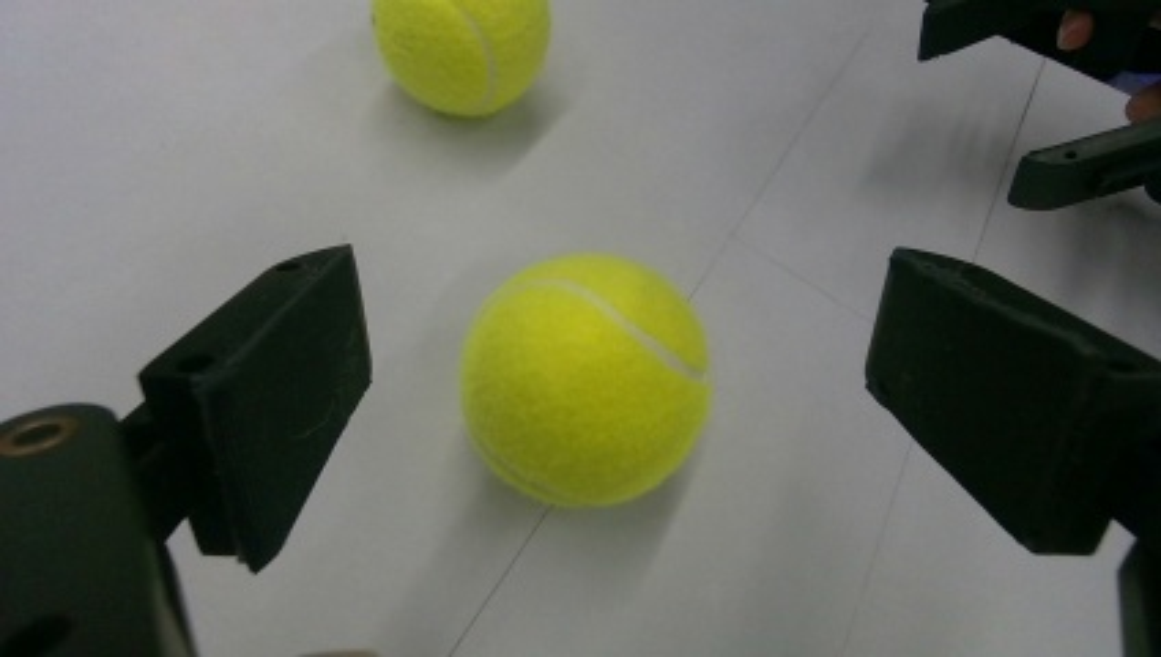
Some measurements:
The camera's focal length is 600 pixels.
The tennis ball at column 587, row 359 has a width of 0.060 m.
